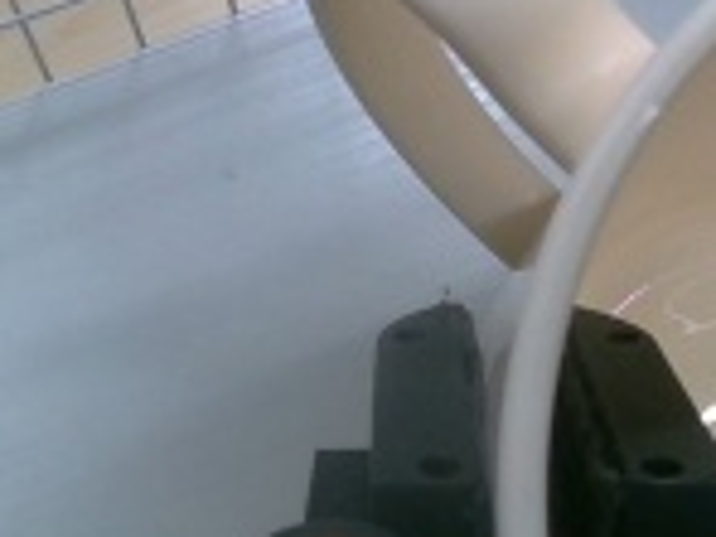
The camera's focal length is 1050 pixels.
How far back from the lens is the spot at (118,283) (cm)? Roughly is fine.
Estimated at 24cm.
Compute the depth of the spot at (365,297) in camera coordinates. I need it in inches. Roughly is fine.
The spot at (365,297) sits about 9in away.
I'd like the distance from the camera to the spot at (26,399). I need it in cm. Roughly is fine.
Estimated at 22cm.
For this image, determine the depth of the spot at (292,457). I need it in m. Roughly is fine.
It's about 0.20m away.
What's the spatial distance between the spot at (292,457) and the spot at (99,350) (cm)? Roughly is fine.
About 5cm.
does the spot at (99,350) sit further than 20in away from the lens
no
